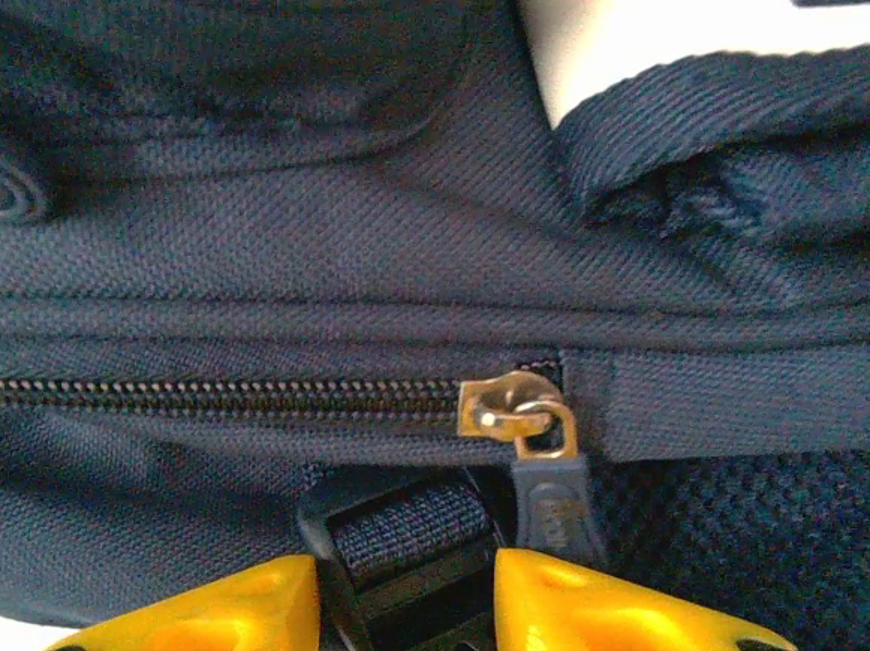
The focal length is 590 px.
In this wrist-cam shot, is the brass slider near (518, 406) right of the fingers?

Yes

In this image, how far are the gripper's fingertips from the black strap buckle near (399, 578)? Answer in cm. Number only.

0.2

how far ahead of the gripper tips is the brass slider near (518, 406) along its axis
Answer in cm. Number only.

1.1

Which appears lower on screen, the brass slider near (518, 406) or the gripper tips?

The gripper tips

